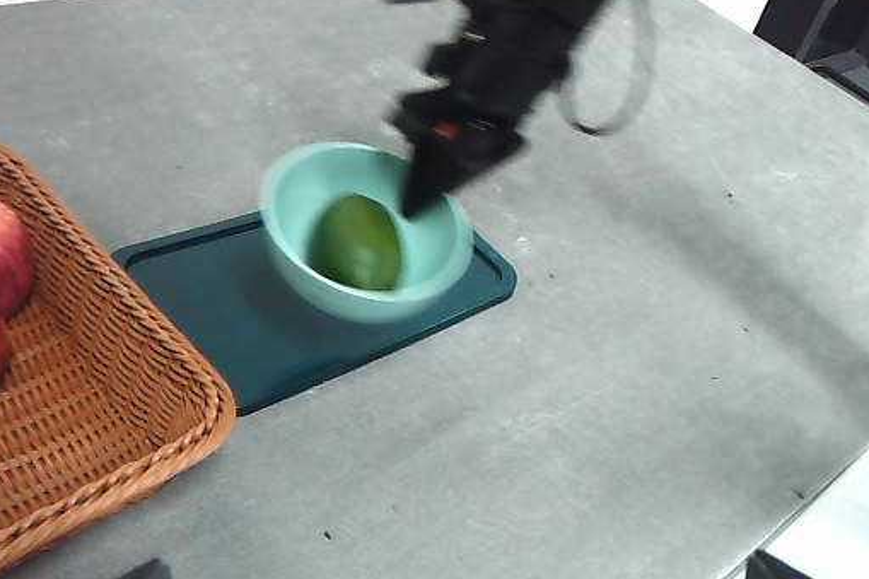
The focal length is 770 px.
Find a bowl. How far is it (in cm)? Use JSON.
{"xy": [309, 176], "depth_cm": 51.7}
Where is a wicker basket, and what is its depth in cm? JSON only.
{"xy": [110, 405], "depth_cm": 45.0}
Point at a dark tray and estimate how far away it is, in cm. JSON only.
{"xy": [212, 277], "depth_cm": 54.1}
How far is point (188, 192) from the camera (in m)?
0.601
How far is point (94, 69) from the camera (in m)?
0.680
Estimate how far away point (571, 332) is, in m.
0.588
